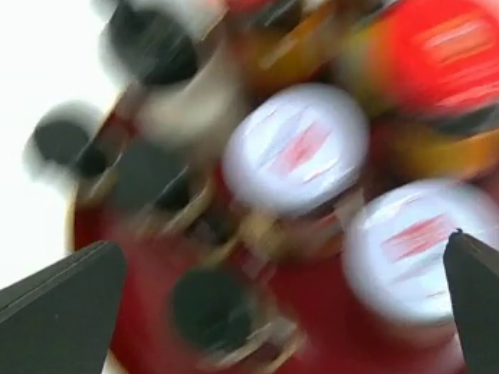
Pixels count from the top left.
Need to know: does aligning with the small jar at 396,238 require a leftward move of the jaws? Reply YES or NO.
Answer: NO
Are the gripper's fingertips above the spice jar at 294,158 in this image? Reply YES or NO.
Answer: NO
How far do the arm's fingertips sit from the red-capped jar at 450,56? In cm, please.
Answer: 13.2 cm
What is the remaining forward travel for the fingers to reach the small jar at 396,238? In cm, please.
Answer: 5.9 cm
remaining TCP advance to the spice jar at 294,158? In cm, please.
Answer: 10.4 cm
